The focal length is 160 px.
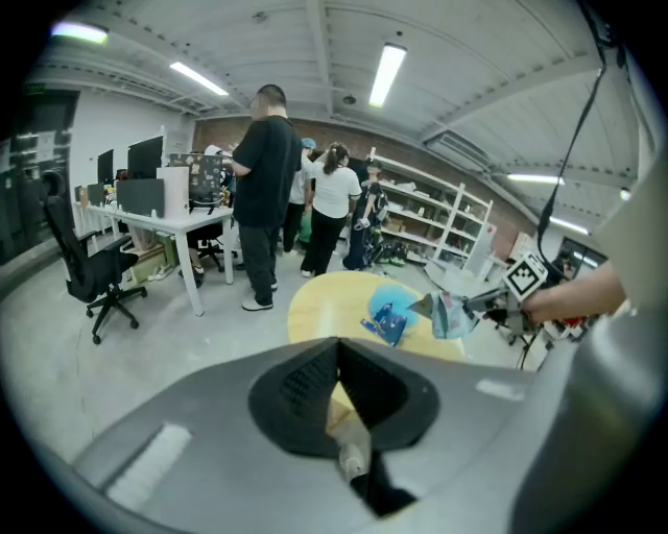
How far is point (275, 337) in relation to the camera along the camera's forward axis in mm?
1071

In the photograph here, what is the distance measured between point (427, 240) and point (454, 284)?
3.809 ft

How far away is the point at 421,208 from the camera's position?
116.69 inches

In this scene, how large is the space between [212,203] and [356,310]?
1322 mm

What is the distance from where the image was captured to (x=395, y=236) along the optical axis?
3282mm

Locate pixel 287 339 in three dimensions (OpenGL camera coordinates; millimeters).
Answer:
(-368, -605, -1086)

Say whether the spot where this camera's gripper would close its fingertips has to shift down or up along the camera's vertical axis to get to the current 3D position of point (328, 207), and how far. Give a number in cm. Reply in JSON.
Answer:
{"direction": "up", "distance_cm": 58.0}

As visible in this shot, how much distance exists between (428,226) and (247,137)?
12.532ft

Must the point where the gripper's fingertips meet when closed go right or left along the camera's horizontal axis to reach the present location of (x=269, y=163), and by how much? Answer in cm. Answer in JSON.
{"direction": "left", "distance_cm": 39.3}

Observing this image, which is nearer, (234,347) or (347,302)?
(347,302)

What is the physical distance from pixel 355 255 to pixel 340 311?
1.753 meters

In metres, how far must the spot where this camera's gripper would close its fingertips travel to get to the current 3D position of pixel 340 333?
0.328

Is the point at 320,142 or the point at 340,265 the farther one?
the point at 320,142

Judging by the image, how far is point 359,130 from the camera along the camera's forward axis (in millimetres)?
2841

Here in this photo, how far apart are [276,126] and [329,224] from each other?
3.325 feet

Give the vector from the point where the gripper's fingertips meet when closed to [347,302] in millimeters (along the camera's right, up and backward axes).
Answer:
(29, -95, -416)

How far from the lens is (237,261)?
1846 millimetres

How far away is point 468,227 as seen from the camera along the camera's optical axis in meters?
3.338

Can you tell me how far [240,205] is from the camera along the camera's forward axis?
0.880m

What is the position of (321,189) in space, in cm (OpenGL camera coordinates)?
(-14.0, 69.3, -146.8)

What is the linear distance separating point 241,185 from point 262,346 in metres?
1.086

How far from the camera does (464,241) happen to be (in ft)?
10.971

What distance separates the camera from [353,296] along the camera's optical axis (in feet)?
1.860

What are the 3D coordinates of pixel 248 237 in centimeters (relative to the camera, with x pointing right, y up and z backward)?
(-57.1, 14.7, -94.9)

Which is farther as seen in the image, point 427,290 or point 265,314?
point 427,290

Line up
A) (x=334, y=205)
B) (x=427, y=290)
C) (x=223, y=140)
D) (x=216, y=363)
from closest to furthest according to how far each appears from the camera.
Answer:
(x=216, y=363) → (x=334, y=205) → (x=427, y=290) → (x=223, y=140)

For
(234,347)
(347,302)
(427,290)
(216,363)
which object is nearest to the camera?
(347,302)
